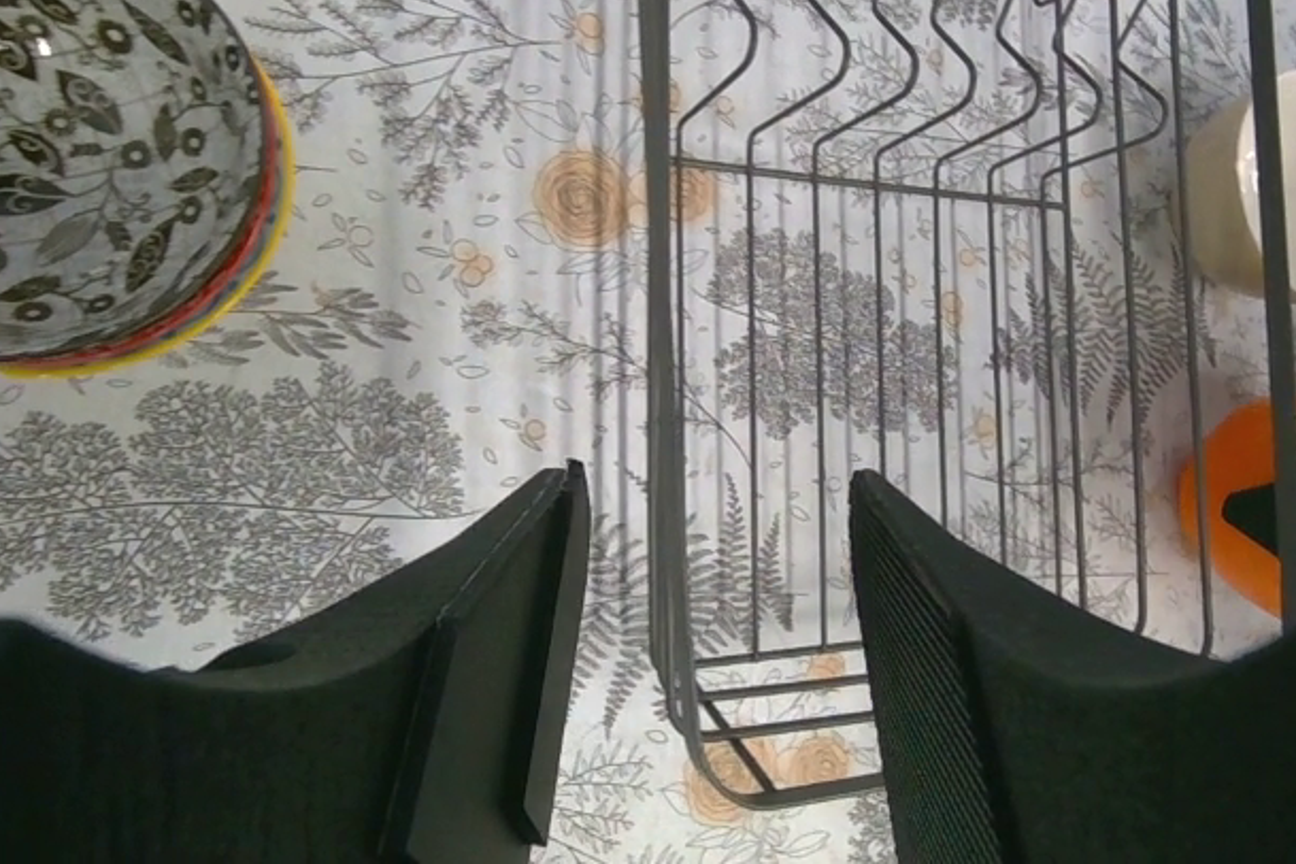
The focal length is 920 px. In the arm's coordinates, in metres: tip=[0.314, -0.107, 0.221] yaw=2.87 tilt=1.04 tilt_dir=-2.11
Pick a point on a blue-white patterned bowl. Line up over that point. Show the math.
Blue-white patterned bowl: pixel (22, 130)
Where the gripper would land: (488, 470)
Gap right in the image ≈ -0.141 m
Gap up in the image ≈ 0.097 m
Image right, in the arm's axes = (cos(yaw), sin(yaw)) = (cos(2.87), sin(2.87)) = (-0.963, 0.268)
Image up, in the arm's axes = (-sin(yaw), cos(yaw)) = (-0.268, -0.963)
Move = gap right × image right + gap up × image up = -0.141 × (-0.963, 0.268) + 0.097 × (-0.268, -0.963) = (0.110, -0.131) m
New position = tip + move = (0.314, -0.107) + (0.110, -0.131) = (0.424, -0.238) m
Distance to move = √(0.110² + (-0.131)²) = 0.171 m
Lined up before the move (within 0.02 m)? 0.171 ≥ 0.02, so no
